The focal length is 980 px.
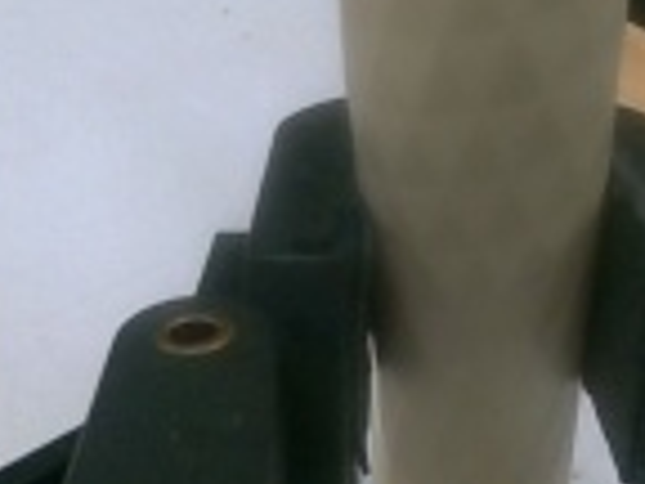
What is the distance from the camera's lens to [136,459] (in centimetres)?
6.1

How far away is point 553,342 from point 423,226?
0.020 meters

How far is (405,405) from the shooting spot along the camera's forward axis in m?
0.101

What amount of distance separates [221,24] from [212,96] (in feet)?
0.171

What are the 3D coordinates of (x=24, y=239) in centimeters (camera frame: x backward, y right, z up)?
(-28.0, -8.3, 0.1)

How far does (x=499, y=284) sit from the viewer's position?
8.7 centimetres

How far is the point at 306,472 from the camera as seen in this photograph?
8.3 centimetres

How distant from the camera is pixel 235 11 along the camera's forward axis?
0.392 m

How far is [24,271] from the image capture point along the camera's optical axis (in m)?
0.271

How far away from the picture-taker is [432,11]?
7.1 centimetres

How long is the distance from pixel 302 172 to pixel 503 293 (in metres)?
0.022

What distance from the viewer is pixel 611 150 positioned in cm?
9.1

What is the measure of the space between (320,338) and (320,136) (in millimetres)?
26

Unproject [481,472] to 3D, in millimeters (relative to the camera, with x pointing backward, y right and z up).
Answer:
(-105, 17, -24)

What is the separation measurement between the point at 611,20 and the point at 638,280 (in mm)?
22

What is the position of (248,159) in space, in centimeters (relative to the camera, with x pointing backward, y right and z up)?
(-31.8, -2.3, 2.7)

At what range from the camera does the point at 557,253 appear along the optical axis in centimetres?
8.6

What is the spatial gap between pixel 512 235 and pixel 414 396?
23mm
